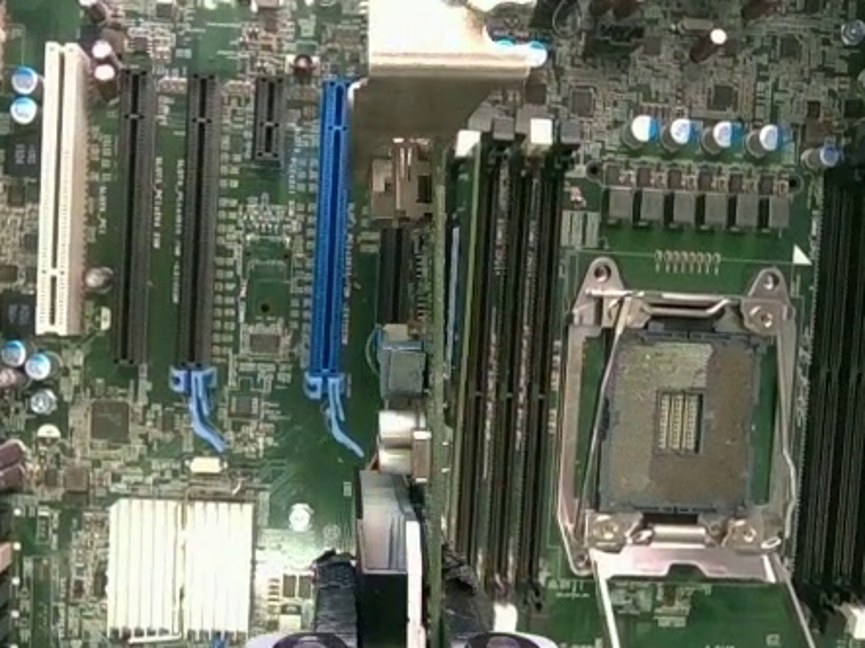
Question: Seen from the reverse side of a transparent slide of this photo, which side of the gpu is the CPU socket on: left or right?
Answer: Left.

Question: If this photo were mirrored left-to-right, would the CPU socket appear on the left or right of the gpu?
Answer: Left.

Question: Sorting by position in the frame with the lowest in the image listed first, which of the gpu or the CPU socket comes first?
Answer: The gpu.

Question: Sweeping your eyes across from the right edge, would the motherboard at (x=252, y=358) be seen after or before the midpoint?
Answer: After.

